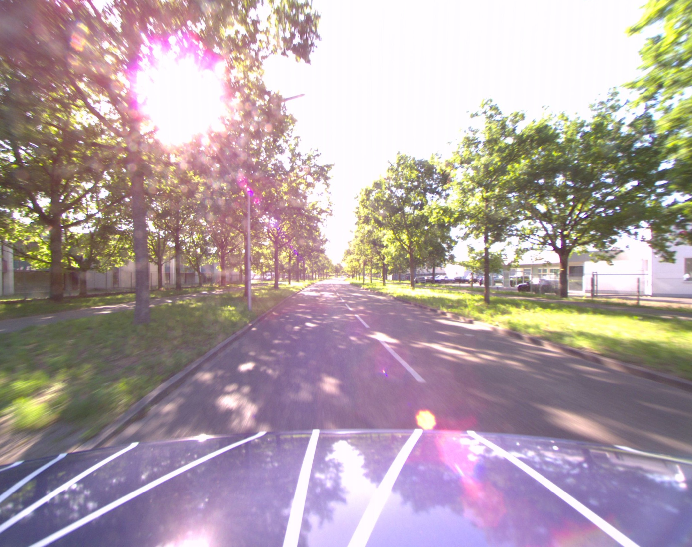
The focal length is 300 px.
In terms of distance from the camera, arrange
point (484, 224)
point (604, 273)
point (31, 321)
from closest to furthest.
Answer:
point (31, 321) < point (484, 224) < point (604, 273)

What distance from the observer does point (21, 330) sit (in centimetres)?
761

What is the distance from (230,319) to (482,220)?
11.2m

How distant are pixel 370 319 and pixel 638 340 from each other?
22.5 feet

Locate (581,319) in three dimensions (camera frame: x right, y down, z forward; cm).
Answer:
(748, 149, 1052)

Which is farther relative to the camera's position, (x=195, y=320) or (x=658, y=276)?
(x=658, y=276)

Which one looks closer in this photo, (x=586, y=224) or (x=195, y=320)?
(x=195, y=320)

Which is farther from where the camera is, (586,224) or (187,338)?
(586,224)

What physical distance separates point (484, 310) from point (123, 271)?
46014 millimetres

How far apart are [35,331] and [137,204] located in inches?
169

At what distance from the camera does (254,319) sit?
10267 mm

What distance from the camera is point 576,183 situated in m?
16.0

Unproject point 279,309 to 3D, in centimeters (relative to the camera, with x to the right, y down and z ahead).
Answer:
(-348, 182, 1513)

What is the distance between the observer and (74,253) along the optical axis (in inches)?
668

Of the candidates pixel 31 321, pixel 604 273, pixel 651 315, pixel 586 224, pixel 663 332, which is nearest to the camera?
pixel 663 332

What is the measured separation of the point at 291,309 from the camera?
15.1 meters

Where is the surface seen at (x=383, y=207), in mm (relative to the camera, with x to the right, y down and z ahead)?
(2643, -4920, 23080)

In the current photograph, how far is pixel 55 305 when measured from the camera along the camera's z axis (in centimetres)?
1267

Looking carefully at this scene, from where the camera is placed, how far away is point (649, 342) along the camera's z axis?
7339 mm

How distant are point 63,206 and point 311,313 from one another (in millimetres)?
12056

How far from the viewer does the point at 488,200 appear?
14464mm

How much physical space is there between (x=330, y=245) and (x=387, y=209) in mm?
44784

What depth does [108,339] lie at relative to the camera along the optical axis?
6534 millimetres
